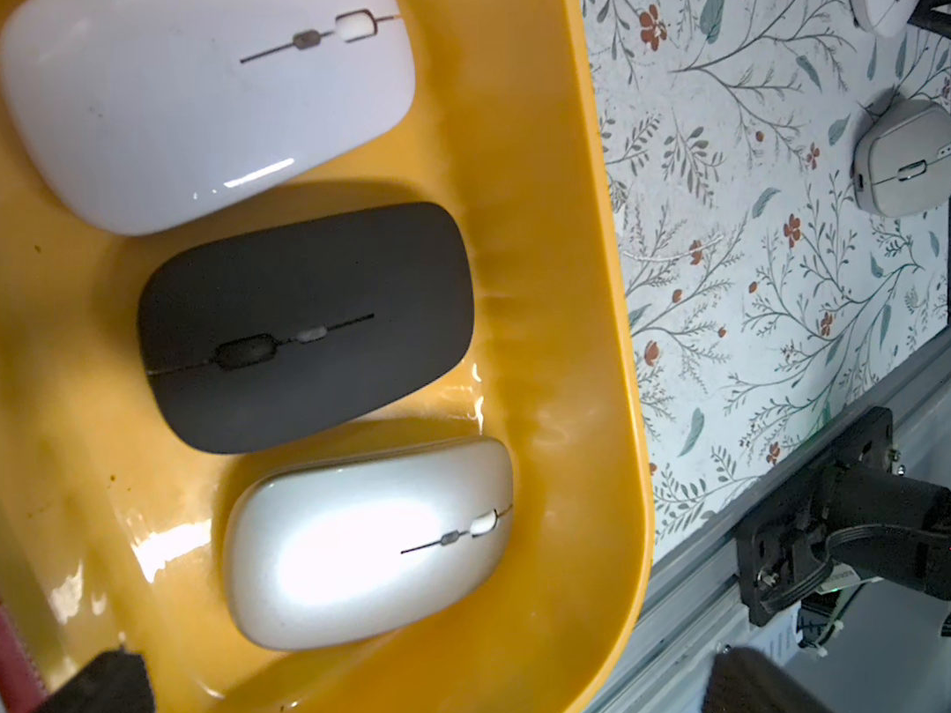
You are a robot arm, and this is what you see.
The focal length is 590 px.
**The silver mouse located at (364, 539) stays where it is. Does the black mouse located at (311, 319) need to move up or down in the image to get there?**
down

**The white mouse located at (211, 63) is fixed in place; which horizontal direction should the silver mouse located at (364, 539) be shifted to reach it?**
left

**Would the robot find the silver mouse located at (364, 539) too wide for its fingers, which open to 90 millimeters?**
No

**Is the width of the black mouse located at (311, 319) over 100 millimeters?**
No

